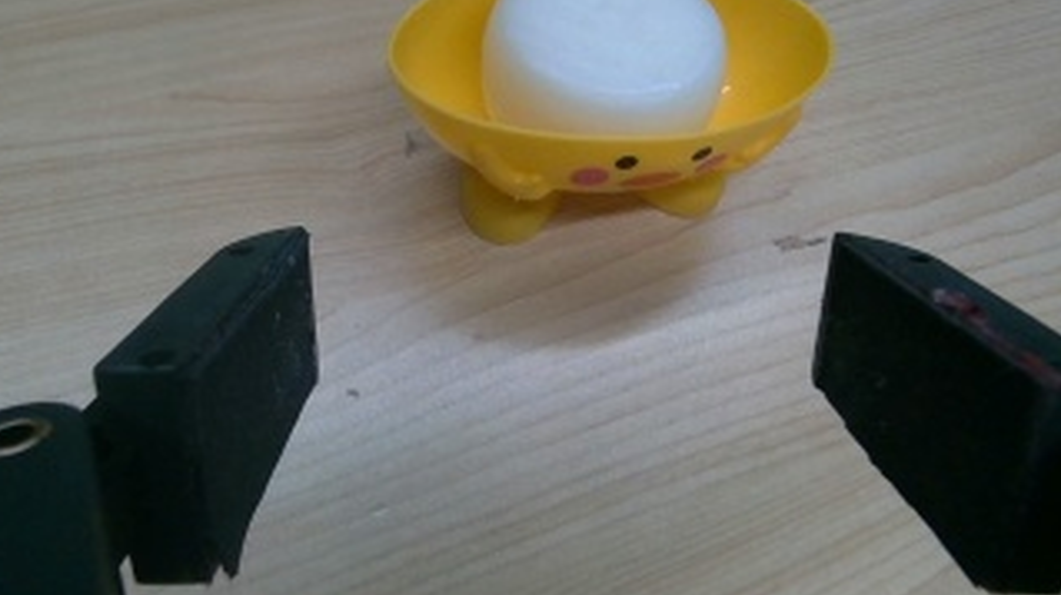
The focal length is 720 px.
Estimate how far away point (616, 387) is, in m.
0.201
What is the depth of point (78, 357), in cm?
18.9
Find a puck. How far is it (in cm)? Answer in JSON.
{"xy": [603, 38], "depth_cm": 18.4}
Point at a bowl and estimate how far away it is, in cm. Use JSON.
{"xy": [773, 68], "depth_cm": 21.9}
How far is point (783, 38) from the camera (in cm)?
21.9
